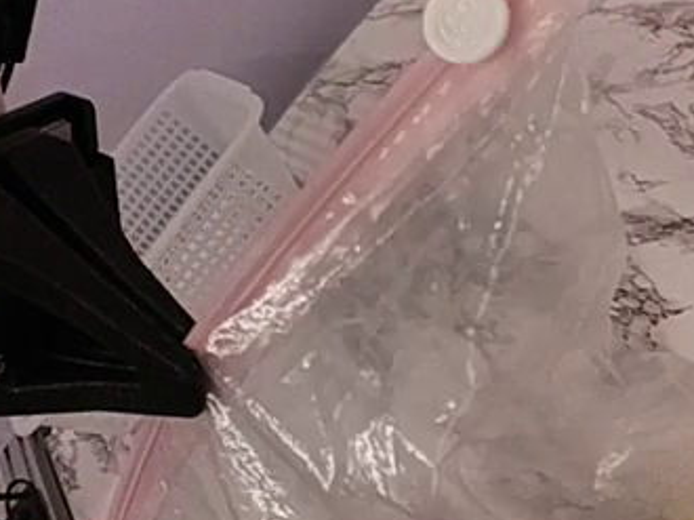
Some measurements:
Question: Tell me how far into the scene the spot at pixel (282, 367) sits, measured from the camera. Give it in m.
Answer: ~0.157 meters

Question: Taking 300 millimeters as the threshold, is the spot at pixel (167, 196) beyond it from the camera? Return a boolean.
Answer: true

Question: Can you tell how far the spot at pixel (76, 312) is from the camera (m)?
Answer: ~0.155 meters

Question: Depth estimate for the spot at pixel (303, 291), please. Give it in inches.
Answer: ~5.9 inches

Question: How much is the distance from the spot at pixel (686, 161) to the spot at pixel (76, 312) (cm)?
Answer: ~37.4 centimeters

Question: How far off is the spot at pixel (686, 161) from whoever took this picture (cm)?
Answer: ~40.6 centimeters

